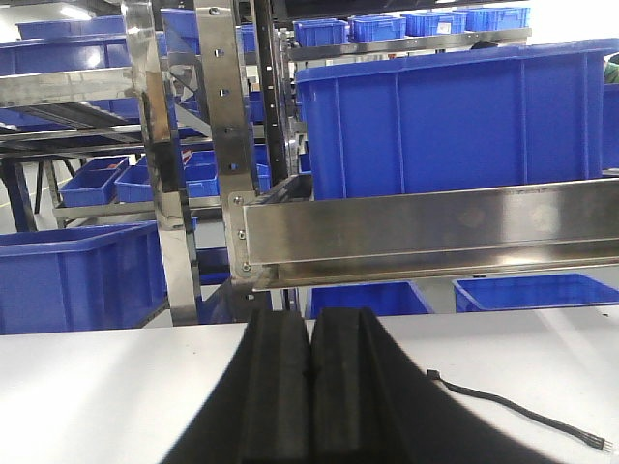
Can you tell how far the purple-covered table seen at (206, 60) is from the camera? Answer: The camera can't see the purple-covered table from here.
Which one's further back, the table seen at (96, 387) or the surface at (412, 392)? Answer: the table seen at (96, 387)
